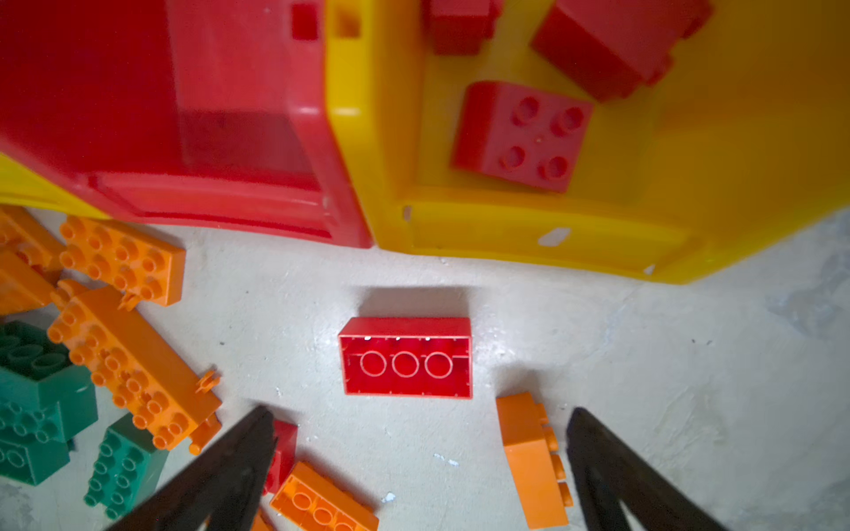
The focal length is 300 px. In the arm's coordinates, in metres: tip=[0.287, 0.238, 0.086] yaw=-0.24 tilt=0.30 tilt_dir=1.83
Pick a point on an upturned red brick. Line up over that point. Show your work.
Upturned red brick: pixel (405, 363)
Where the gripper would land: (432, 353)
Offset right in the picture: about -0.013 m
Offset up in the picture: about -0.006 m
Picture right, in the arm's axes = (cos(yaw), sin(yaw)) = (cos(-0.24), sin(-0.24)) = (0.971, -0.238)
Picture up, in the arm's axes = (-sin(yaw), cos(yaw)) = (0.238, 0.971)
Move = offset right * picture right + offset up * picture up = -0.013 * (0.971, -0.238) + (-0.006) * (0.238, 0.971) = (-0.014, -0.003) m
Goal = tip + move = (0.287, 0.238) + (-0.014, -0.003) = (0.273, 0.235) m
Length of the move = sqrt((-0.014)^2 + (-0.003)^2) = 0.014 m
Lined up before the move (within 0.02 m)? 0.014 < 0.02, so yes
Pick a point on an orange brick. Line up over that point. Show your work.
Orange brick: pixel (529, 455)
Where the gripper would land: (432, 353)
Offset right in the picture: about 0.046 m
Offset up in the picture: about -0.041 m
Picture right, in the arm's axes = (cos(yaw), sin(yaw)) = (cos(-0.24), sin(-0.24)) = (0.971, -0.238)
Picture up, in the arm's axes = (-sin(yaw), cos(yaw)) = (0.238, 0.971)
Move = offset right * picture right + offset up * picture up = 0.046 * (0.971, -0.238) + (-0.041) * (0.238, 0.971) = (0.035, -0.051) m
Goal = tip + move = (0.287, 0.238) + (0.035, -0.051) = (0.322, 0.187) m
Length of the move = sqrt(0.035^2 + (-0.051)^2) = 0.062 m
Lined up before the move (within 0.02 m)? 0.062 >= 0.02, so no
